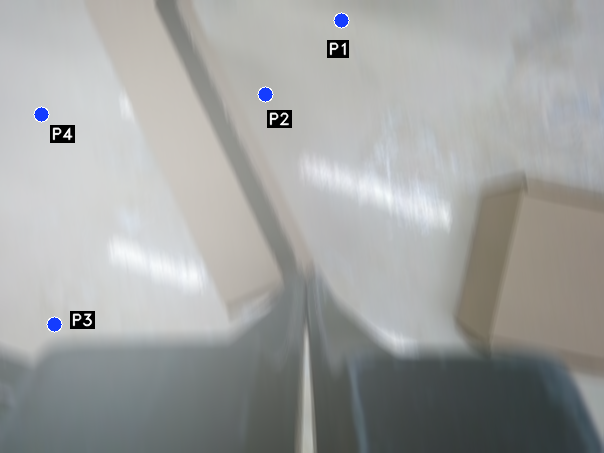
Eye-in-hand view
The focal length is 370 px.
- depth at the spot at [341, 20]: 11.5 in.
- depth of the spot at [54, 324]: 12.0 in.
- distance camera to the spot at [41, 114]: 11.9 in.
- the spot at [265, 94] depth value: 11.6 in.
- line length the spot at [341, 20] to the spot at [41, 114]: 10.1 in.
